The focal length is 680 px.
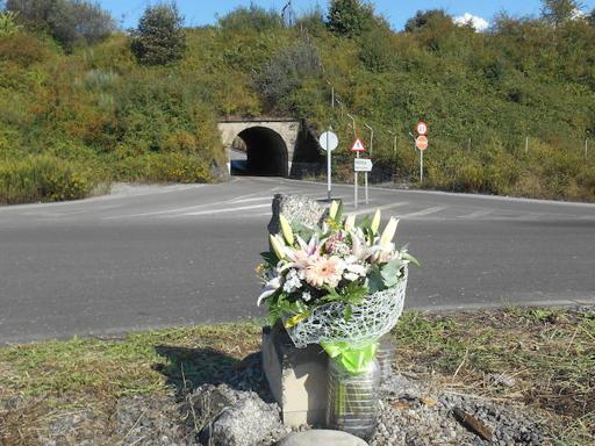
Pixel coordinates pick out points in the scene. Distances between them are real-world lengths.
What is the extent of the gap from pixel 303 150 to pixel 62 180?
18.2 meters

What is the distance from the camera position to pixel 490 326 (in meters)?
5.43

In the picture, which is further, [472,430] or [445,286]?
[445,286]

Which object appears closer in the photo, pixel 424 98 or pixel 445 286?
pixel 445 286

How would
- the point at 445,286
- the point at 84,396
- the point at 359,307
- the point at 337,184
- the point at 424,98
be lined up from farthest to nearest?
the point at 424,98 > the point at 337,184 > the point at 445,286 > the point at 84,396 > the point at 359,307

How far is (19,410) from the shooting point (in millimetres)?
3656

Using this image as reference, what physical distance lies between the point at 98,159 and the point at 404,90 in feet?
58.7

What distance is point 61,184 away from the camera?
71.1 ft

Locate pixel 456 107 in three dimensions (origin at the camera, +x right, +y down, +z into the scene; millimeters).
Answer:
(8710, -6347, 36977)

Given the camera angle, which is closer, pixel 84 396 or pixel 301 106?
pixel 84 396

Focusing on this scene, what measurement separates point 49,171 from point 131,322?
17.2m

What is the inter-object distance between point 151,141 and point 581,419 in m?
30.8

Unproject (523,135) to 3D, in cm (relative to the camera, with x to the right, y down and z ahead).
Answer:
(1141, -443, 3394)

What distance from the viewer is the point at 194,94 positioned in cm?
3627

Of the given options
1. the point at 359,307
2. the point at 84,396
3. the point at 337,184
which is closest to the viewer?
the point at 359,307

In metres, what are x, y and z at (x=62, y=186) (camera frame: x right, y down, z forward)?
(-7.52, -1.17, 21.70)

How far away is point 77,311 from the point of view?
6.67 meters

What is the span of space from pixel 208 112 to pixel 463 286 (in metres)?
28.9

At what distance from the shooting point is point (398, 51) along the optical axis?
43446 millimetres

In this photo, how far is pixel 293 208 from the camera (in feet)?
13.1

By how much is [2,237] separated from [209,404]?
10459 mm

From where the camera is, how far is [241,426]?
3.30 metres

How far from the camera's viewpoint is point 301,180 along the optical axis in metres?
35.2
